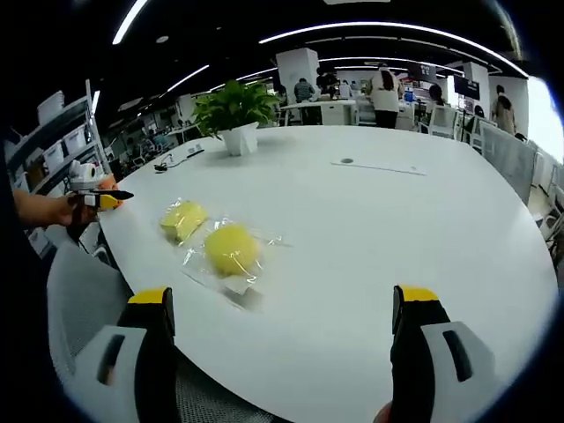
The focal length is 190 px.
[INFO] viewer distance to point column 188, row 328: 19.0 cm.
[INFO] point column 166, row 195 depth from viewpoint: 57.3 cm.
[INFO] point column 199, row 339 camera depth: 17.7 cm.
